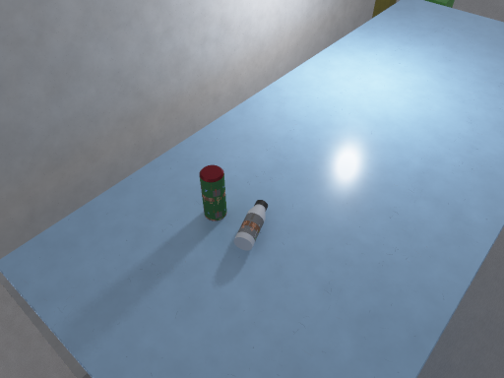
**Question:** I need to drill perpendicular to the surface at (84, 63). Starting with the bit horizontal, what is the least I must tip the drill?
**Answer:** 0°

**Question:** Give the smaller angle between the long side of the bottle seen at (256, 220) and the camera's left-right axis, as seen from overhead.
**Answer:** 70°

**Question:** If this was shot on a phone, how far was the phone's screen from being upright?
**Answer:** 46°

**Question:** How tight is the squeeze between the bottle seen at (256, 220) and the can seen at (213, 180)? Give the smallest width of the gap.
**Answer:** 51mm

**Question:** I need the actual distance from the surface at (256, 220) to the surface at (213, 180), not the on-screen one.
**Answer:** 133mm

